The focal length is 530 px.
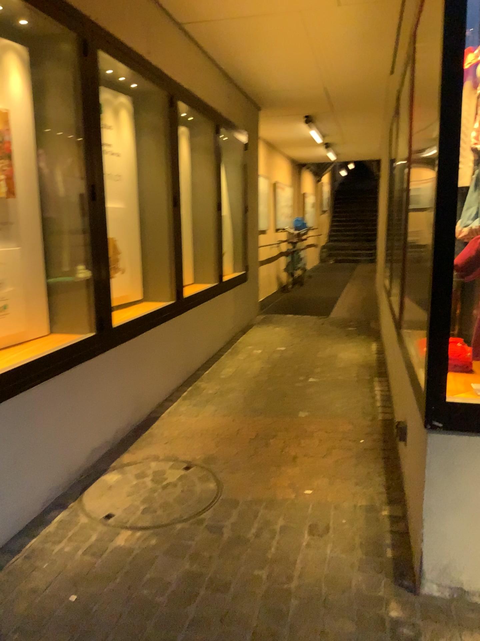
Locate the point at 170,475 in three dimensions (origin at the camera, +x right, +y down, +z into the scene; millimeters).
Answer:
(-343, 807, 2643)

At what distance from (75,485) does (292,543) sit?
1.12 m

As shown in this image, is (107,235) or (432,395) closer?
(432,395)

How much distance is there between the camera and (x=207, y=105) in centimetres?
470

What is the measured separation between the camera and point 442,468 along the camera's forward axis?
1659 millimetres

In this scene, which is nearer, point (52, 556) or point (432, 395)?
point (432, 395)

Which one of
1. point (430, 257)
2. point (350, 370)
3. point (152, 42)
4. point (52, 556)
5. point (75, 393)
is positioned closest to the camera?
point (430, 257)

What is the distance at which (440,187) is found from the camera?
4.88 ft

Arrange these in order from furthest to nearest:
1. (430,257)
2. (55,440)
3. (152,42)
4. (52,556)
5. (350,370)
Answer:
(350,370)
(152,42)
(55,440)
(52,556)
(430,257)

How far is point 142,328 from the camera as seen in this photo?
3459 millimetres

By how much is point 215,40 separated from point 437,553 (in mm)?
3780

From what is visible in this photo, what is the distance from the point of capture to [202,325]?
4.80m

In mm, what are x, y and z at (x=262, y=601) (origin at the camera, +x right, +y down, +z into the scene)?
(78, 950, 1756)

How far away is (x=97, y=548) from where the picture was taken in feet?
6.68

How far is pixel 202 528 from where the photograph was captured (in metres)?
2.18

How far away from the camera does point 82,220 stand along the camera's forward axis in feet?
8.85

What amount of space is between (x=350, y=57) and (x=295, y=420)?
305 cm

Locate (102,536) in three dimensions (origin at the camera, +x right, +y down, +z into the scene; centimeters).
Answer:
(-54, 89, 212)

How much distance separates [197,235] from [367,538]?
10.5ft

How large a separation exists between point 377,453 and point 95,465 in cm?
150

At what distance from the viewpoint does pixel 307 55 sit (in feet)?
14.5

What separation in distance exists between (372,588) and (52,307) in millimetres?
1990

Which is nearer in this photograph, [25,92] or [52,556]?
[52,556]
